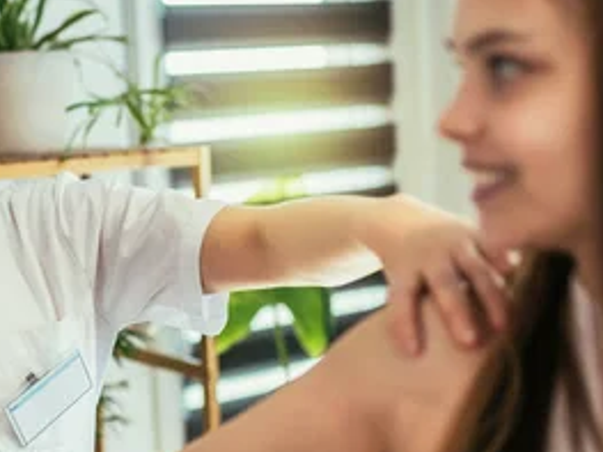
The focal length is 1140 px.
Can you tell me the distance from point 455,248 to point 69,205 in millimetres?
618

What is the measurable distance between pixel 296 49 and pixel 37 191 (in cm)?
154

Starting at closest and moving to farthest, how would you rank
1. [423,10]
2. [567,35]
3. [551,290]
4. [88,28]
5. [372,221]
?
[567,35] → [551,290] → [372,221] → [88,28] → [423,10]

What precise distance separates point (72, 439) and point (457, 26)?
79 cm

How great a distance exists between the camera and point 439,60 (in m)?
3.19

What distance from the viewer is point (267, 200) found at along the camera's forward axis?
2410mm

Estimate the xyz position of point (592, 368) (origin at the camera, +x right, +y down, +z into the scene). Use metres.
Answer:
(0.22, 0.11, 0.92)

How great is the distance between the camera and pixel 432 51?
3202mm

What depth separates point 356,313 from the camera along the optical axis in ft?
10.2

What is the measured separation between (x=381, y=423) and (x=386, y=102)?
86.7 inches

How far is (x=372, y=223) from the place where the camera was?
1.20 metres

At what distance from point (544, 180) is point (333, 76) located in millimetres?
2235

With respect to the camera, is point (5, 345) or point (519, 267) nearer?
point (519, 267)

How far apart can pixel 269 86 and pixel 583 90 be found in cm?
209

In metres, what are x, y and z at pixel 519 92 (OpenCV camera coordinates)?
(0.15, -0.09, 0.80)

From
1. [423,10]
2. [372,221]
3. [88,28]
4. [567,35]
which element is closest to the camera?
[567,35]

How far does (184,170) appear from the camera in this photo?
2.69 meters

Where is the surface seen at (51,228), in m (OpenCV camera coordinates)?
(-0.32, 0.00, 1.44)

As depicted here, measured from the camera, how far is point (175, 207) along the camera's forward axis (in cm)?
142

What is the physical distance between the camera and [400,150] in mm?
3212

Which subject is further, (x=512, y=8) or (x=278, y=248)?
(x=278, y=248)

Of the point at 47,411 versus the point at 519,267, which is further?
the point at 47,411

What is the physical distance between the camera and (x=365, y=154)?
10.2ft
